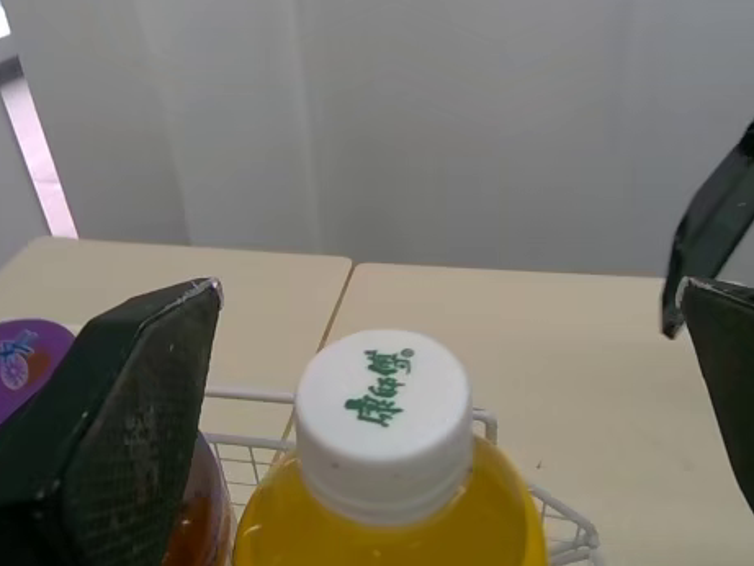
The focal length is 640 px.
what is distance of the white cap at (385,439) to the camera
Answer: 9.8 cm.
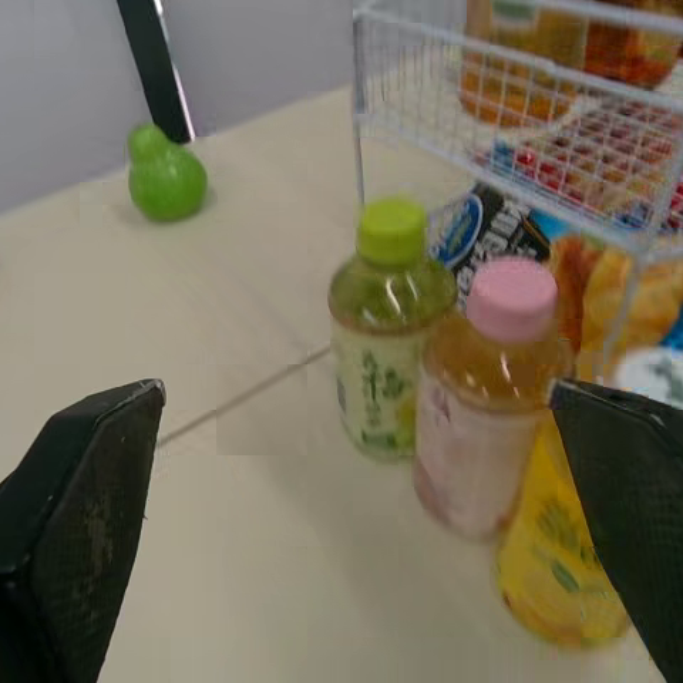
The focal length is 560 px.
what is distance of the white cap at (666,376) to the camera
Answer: 16.7 cm.
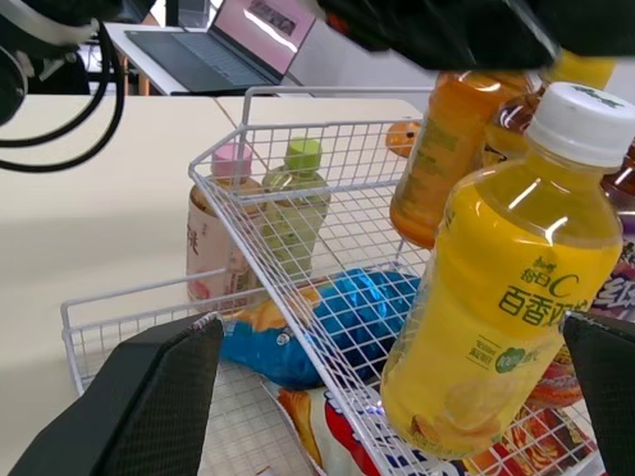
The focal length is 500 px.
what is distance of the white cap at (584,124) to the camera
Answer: 14.8 cm.
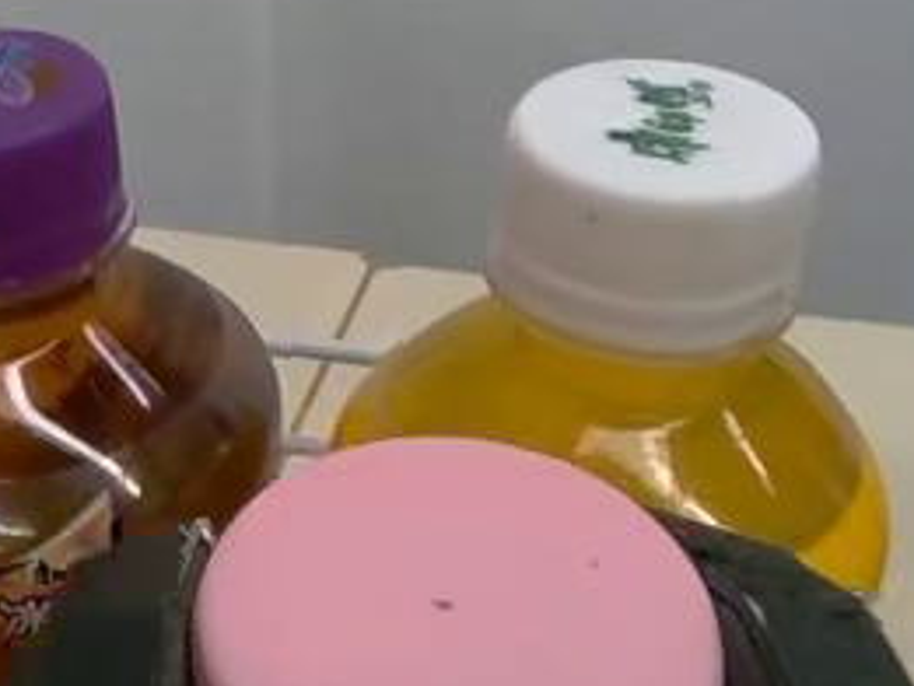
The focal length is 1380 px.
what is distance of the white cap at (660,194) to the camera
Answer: 11.9 cm.
